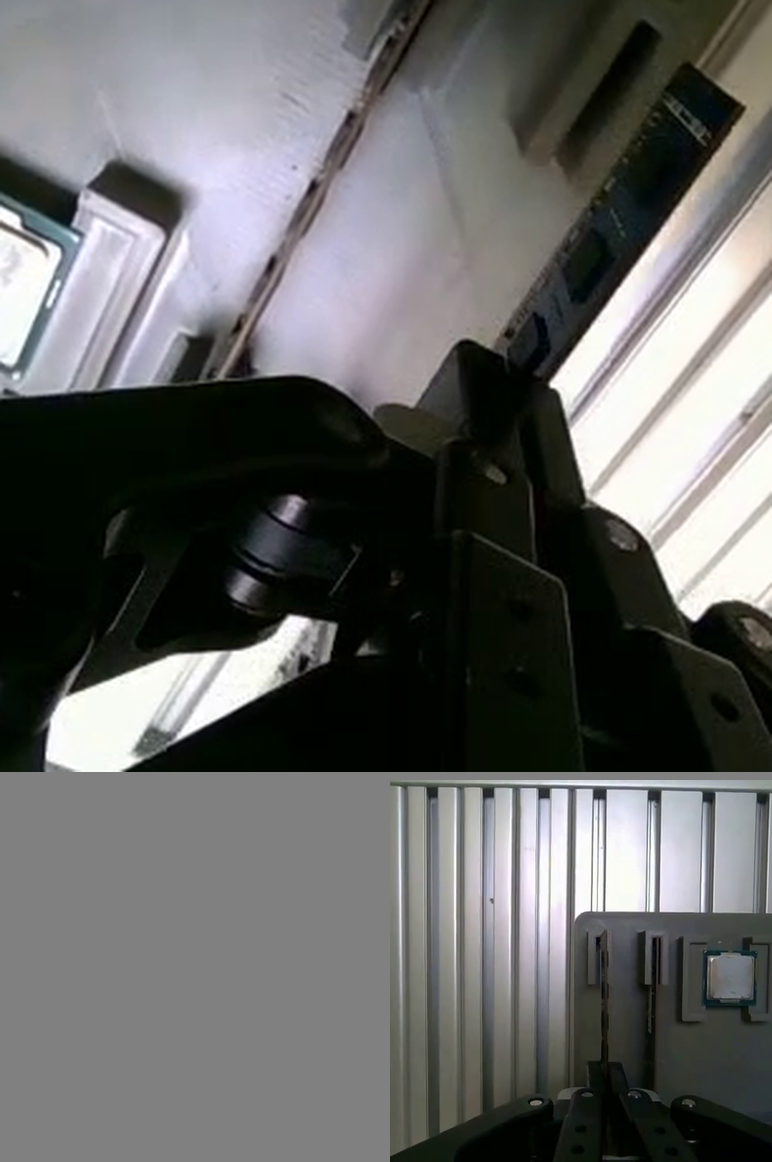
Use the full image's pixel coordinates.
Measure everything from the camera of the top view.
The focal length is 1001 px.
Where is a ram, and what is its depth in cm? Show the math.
Pixel: (624, 198)
Endpoints: (521, 363), (712, 87)
Apparent size = sqrt((712 - 521)^2 + (363 - 87)^2) = 336 px
True size: about 4.7 cm
Depth = focal length * true size / apparent size = 1001 * 4.7 / 336 = 14.0 cm
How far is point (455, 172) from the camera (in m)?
0.202
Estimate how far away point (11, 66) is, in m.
0.190
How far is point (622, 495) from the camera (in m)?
0.242
